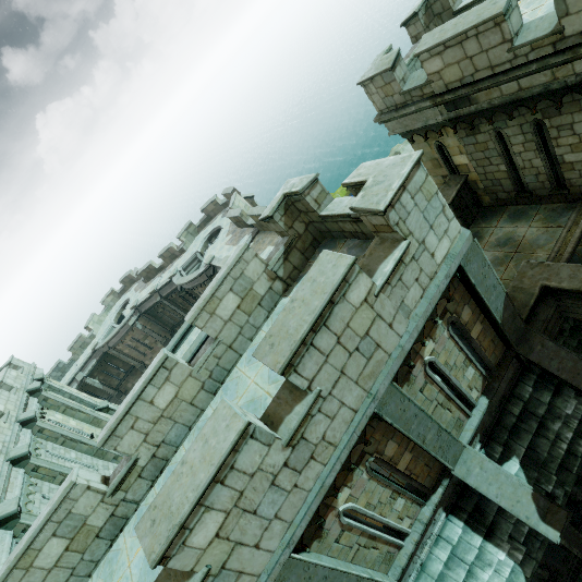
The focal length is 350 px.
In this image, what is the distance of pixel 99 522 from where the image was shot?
7.19 metres

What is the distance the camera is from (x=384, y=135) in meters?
74.5

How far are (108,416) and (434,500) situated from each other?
22.8 metres

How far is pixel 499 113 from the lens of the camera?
9440 millimetres

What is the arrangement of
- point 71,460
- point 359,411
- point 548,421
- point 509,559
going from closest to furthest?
1. point 359,411
2. point 509,559
3. point 548,421
4. point 71,460

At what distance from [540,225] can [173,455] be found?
1201 centimetres

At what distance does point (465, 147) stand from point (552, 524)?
9.97 metres

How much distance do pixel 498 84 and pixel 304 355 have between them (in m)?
8.34

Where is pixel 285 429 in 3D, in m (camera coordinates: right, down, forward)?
(-0.10, 2.06, 5.15)

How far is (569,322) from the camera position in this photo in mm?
9069

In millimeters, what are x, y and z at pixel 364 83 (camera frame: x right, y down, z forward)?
(2238, -6367, 10803)

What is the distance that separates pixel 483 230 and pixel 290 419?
10209 millimetres

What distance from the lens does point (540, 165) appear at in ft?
32.9

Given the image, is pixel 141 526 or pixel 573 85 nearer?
pixel 141 526

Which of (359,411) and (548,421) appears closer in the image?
(359,411)

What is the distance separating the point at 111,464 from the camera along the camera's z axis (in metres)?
18.5

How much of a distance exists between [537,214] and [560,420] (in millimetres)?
6113

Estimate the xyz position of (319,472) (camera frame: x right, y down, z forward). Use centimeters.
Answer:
(45, 291, 557)

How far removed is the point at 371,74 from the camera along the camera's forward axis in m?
10.4

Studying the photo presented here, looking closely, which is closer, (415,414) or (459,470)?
(415,414)

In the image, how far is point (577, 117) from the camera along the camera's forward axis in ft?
27.7

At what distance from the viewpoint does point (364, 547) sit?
686 centimetres

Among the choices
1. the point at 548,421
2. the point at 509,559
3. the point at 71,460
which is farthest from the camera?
the point at 71,460
